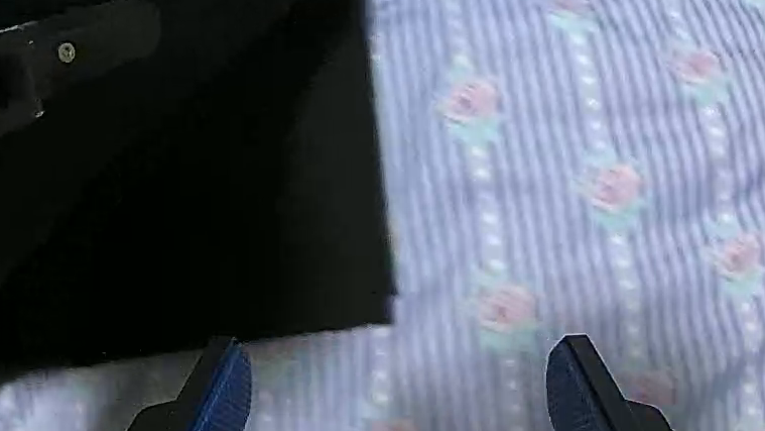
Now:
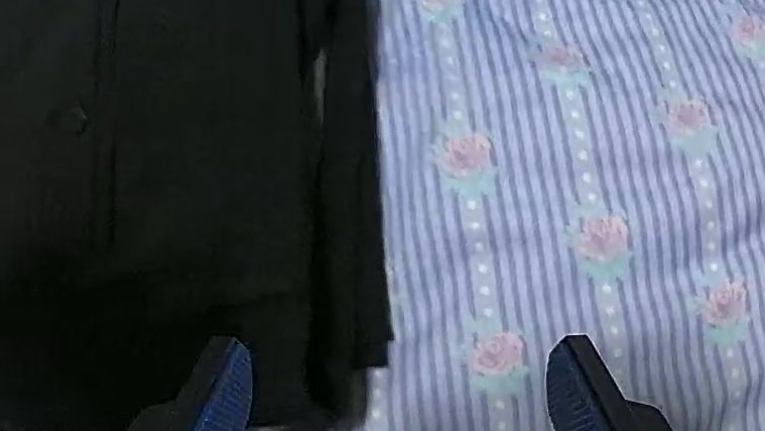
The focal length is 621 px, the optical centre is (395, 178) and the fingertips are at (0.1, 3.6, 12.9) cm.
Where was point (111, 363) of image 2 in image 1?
[100, 328]
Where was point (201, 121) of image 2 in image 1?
[191, 73]
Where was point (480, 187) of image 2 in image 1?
[486, 134]
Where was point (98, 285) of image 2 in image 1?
[86, 246]
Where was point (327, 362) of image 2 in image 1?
[328, 321]
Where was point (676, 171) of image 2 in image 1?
[687, 119]
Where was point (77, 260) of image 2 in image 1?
[63, 224]
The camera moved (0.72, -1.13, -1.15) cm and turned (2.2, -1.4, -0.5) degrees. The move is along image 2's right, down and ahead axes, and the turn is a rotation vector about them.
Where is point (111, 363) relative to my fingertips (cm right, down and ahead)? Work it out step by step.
In image 1: (100, 328)
Lens distortion: too large to triangulate
Depth ≈ 25.5 cm
Right of the camera ≈ -13.0 cm
Down from the camera ≈ 8.5 cm
From the fingertips = (right, down, depth) - fingertips = (-13.0, 8.5, 25.5) - (0.1, 3.6, 12.9) = (-13.1, 4.9, 12.6) cm
Between the fingers? no
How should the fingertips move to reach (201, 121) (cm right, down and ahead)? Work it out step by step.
In image 1: (191, 73)
Lens distortion: too large to triangulate
Depth ≈ 27.9 cm
Right of the camera ≈ -9.1 cm
Down from the camera ≈ -2.7 cm
From the fingertips = (right, down, depth) - fingertips = (-9.1, -2.7, 27.9) - (0.1, 3.6, 12.9) = (-9.2, -6.3, 15.0) cm
Between the fingers? no
